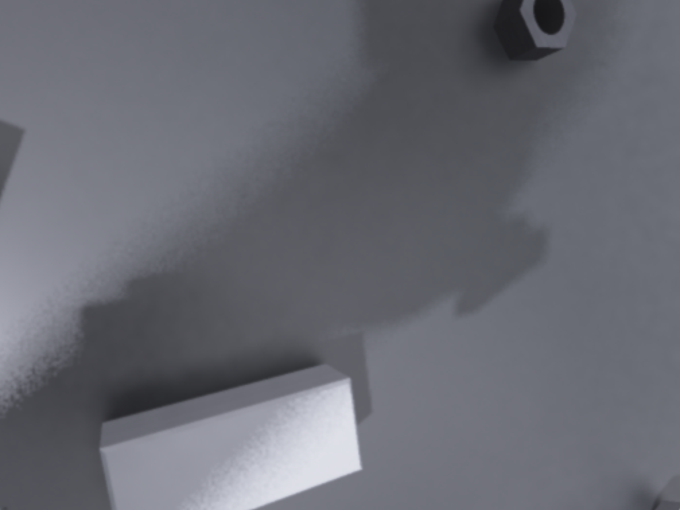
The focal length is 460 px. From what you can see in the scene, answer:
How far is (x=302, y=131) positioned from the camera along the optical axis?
156mm

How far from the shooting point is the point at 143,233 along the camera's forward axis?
0.437 feet

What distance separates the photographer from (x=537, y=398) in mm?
207

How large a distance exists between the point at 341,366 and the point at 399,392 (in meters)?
0.028

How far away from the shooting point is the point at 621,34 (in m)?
0.224

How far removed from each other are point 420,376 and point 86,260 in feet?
0.411

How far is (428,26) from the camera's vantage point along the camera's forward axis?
0.177 meters

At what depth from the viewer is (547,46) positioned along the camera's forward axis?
18.5cm

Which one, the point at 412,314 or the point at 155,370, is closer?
the point at 155,370

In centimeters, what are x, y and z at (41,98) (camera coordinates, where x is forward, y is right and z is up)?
(12.1, -8.2, 4.3)

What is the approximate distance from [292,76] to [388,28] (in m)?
0.042

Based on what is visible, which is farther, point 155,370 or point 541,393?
point 541,393

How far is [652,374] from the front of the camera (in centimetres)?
24.2

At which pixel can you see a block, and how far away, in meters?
(226,454), 0.124 meters

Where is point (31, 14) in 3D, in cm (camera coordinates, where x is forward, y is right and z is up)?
(12.0, -8.3, 6.5)

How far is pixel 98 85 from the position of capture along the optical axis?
0.128 m

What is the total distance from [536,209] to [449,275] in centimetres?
5.3

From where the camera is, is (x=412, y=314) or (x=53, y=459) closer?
(x=53, y=459)
